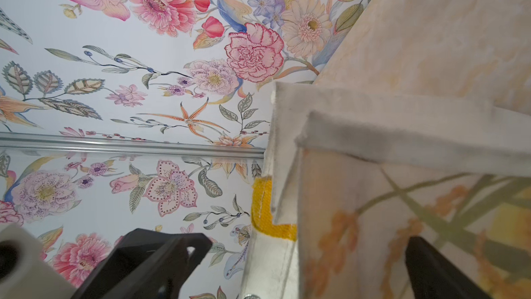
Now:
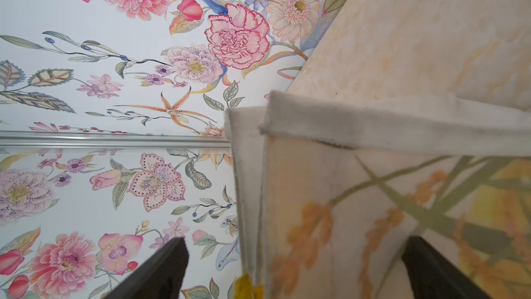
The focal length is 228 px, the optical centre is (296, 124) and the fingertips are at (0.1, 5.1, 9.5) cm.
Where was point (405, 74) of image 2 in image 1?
[411, 89]
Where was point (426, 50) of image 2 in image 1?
[431, 67]
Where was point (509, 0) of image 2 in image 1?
[505, 23]
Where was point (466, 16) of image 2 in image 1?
[467, 36]
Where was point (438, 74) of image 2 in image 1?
[442, 90]
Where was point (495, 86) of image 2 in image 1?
[495, 100]
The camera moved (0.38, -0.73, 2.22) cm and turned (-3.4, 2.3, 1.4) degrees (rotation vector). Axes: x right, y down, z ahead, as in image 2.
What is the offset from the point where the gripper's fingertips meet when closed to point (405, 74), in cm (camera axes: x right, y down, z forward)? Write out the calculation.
In image 1: (411, 89)
Lens distortion: small
With the camera's turn undone = (411, 89) rotated by (3.4, -2.3, -1.4) degrees = (400, 73)
Shift in x = 400 - 405 = -5 px, too small to triangulate
Estimated depth ≈ 29.0 cm
Right of the camera ≈ 13.9 cm
Down from the camera ≈ -5.9 cm
From the fingertips = (right, down, depth) - fingertips = (13.9, -5.9, 29.0) - (0.1, 5.1, 9.5) = (13.8, -11.0, 19.5) cm
Between the fingers? no
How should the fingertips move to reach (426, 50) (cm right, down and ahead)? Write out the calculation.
In image 1: (431, 67)
Lens distortion: small
With the camera's turn undone = (431, 67) rotated by (3.4, -2.3, -1.4) degrees = (420, 51)
Shift in x = 420 - 426 = -6 px, too small to triangulate
Estimated depth ≈ 26.6 cm
Right of the camera ≈ 15.3 cm
Down from the camera ≈ -8.0 cm
From the fingertips = (right, down, depth) - fingertips = (15.3, -8.0, 26.6) - (0.1, 5.1, 9.5) = (15.2, -13.1, 17.1) cm
Between the fingers? no
